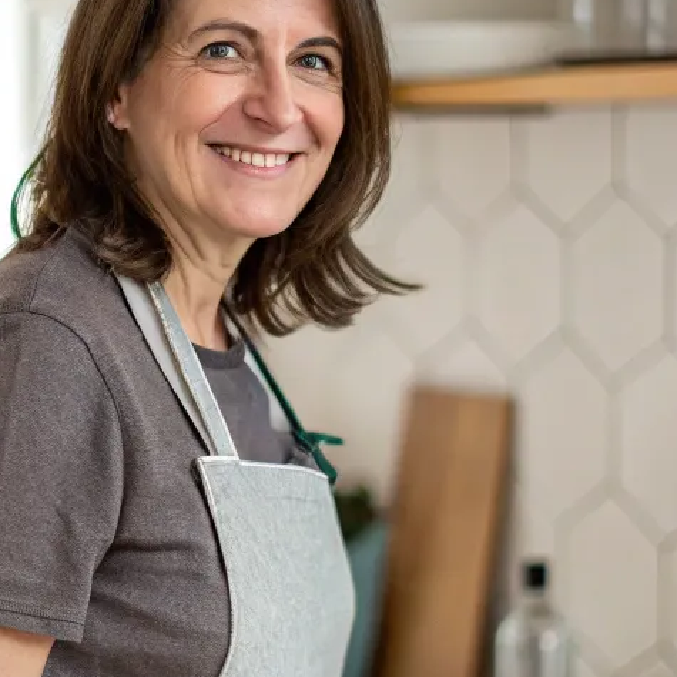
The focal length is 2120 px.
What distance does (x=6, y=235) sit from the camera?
352 cm

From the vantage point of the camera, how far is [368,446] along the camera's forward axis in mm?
2715

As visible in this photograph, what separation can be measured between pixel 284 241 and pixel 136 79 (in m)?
0.26

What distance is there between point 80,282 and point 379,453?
1371 millimetres

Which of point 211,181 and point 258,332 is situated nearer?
point 211,181

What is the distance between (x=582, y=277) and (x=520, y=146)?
0.19 meters

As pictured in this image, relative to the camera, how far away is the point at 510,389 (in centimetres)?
249

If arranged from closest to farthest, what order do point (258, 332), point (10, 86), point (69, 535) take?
point (69, 535), point (258, 332), point (10, 86)

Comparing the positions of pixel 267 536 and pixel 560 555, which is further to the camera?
pixel 560 555

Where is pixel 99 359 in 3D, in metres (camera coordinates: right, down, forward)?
(-0.15, 0.01, 1.31)

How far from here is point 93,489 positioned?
1.28 meters

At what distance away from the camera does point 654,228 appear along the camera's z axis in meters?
2.27

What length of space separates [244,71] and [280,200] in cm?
9

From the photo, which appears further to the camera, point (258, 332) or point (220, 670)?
point (258, 332)

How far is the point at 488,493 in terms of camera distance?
2.49 m

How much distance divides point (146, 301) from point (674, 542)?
101 centimetres

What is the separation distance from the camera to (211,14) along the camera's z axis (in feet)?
4.58

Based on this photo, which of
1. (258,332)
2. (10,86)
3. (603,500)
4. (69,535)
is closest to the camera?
(69,535)

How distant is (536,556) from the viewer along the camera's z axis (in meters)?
2.45

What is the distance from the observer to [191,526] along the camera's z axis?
1.35 m

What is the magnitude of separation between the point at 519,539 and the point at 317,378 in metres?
0.44

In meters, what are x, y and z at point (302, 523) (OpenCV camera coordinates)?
(-0.02, 0.13, 1.48)

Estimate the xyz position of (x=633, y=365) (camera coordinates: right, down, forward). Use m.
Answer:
(0.32, 0.03, 2.30)
